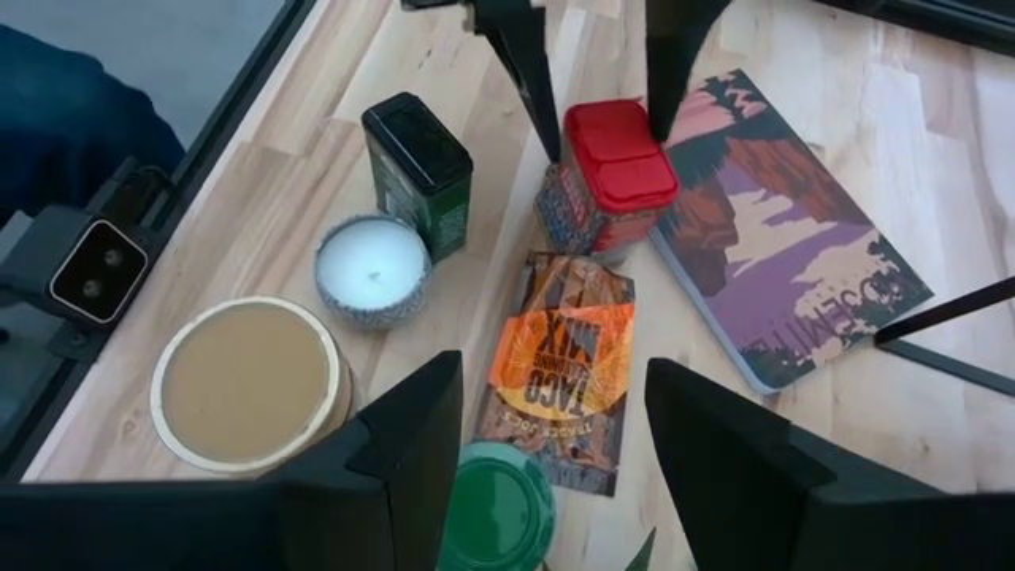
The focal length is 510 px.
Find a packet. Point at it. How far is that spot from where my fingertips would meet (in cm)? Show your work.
Where the fingertips would meet: at (559, 376), depth: about 10.9 cm
Packet: at (565, 365), depth: about 28.7 cm
Forward = object depth - fingertip depth = 28.7 - 10.9 = 17.8 cm
Right of the fingertips: about 2.0 cm
Down from the fingertips: about 2.4 cm
Total distance = sqrt(forward^2 + right^2 + down^2) = sqrt(17.8^2 + 2.0^2 + 2.4^2) = 18.1 cm
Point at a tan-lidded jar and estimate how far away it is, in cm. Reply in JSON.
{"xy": [246, 389], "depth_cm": 16.7}
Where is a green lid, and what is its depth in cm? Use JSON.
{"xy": [495, 511], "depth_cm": 16.3}
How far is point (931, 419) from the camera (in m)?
0.310
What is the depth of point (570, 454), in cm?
27.5
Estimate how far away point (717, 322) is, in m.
0.309
